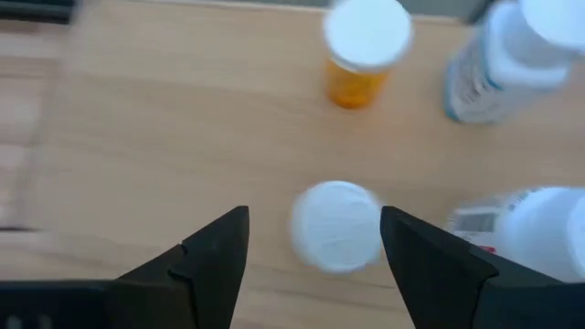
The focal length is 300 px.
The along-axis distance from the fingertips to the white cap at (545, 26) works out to 5.2 cm.
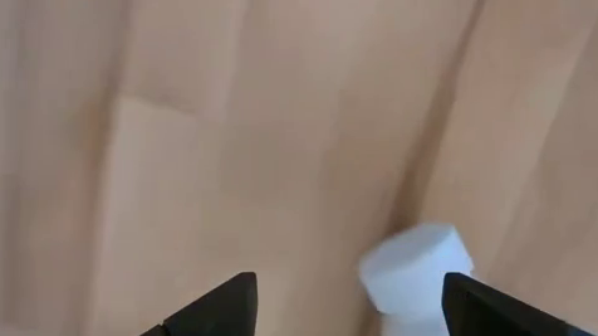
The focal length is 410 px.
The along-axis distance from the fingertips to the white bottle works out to 4.6 cm.
